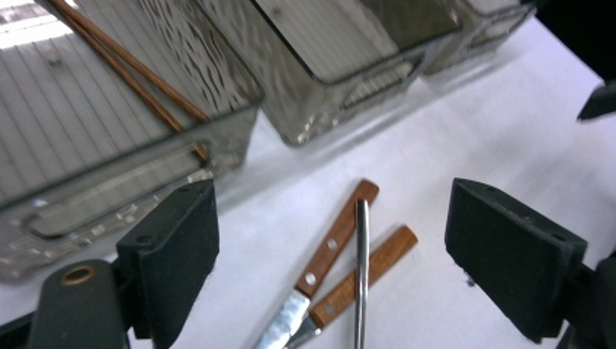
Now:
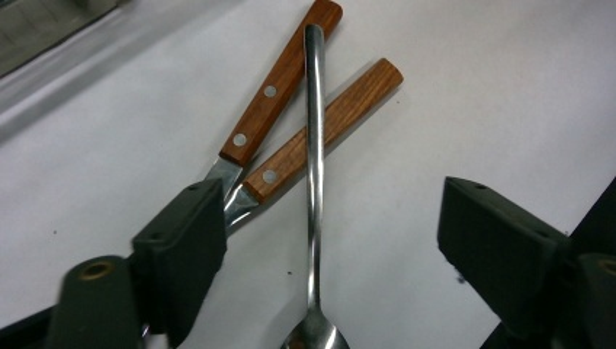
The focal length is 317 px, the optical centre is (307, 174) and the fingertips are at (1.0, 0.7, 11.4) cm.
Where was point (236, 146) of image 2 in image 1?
[307, 282]
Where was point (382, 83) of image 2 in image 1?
[405, 243]
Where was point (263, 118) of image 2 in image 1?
[327, 263]
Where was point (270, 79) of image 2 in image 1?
[332, 235]
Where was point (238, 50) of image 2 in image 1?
[307, 208]
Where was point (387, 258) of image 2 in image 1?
out of view
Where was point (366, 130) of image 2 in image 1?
[393, 277]
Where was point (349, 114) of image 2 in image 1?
[382, 265]
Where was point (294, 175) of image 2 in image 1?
[345, 309]
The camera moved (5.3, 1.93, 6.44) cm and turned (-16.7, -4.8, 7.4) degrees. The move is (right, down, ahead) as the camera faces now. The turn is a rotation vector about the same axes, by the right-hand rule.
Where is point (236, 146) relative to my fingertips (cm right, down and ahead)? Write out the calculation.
Match in image 1: (307, 282)
Lens distortion: small
Corrected for the turn = (307, 282) rotated by (16.7, 4.8, -7.4) degrees = (340, 184)
Parallax in x = 340 - 236 = 104 px
Pixels from centre = 340 - 307 = 33 px
Depth = (focal length × move right - pixels from centre × move ahead) / parallax = (317 × 5.3 - 33 × 6.44) / 104 = (1680.1 - 212.52) / 104 = 1467.58 / 104 = 14.1 cm
Right of the camera = (x - centre x) × depth / focal length = (236 - 307) × 14.1 / 317 = -3.2 cm
Down from the camera = (y - centre y) × depth / focal length = (146 - 174) × 14.1 / 317 = -1.2 cm
From the fingertips = (right, down, depth) - fingertips = (-3.2, -1.2, 14.1) - (1.0, 0.7, 11.4) = (-4.2, -1.9, 2.7) cm
Between the fingers? no
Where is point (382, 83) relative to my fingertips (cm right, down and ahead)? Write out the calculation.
Match in image 1: (405, 243)
Lens distortion: small
Corrected for the turn = (405, 243) rotated by (16.7, 4.8, -7.4) degrees = (436, 135)
Parallax in x = 436 - 382 = 54 px
Pixels from centre = 436 - 307 = 129 px
Depth = (focal length × move right - pixels from centre × move ahead) / parallax = (317 × 5.3 - 129 × 6.44) / 54 = (1680.1 - 830.76) / 54 = 849.34 / 54 = 15.7 cm
Right of the camera = (x - centre x) × depth / focal length = (382 - 307) × 15.7 / 317 = 3.7 cm
Down from the camera = (y - centre y) × depth / focal length = (83 - 174) × 15.7 / 317 = -4.5 cm
From the fingertips = (right, down, depth) - fingertips = (3.7, -4.5, 15.7) - (1.0, 0.7, 11.4) = (2.7, -5.2, 4.3) cm
Between the fingers? no
